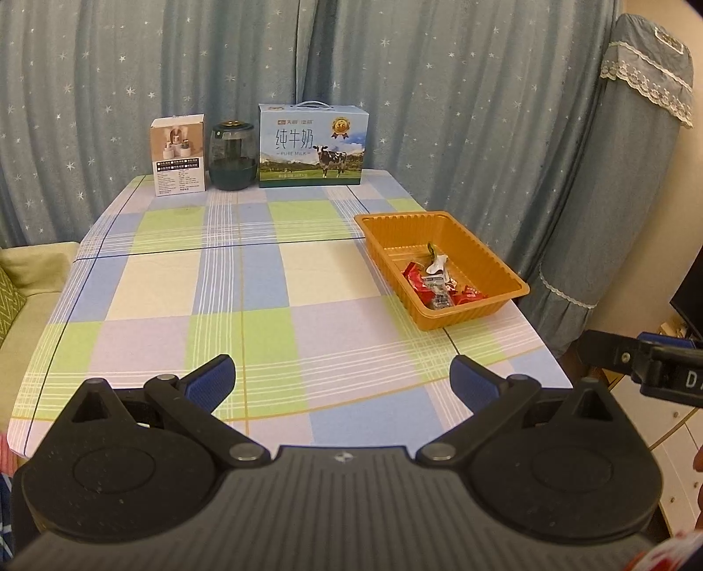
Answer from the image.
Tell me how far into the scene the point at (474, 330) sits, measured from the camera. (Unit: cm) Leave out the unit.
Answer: 48.1
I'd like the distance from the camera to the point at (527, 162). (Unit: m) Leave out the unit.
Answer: 1.140
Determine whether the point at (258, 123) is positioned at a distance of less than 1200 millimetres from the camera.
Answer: Yes.
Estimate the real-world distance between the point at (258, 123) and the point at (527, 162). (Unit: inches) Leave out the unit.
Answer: 41.4
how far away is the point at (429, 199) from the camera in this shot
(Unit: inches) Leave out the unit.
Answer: 47.6
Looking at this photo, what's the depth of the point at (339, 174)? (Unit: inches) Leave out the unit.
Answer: 33.4
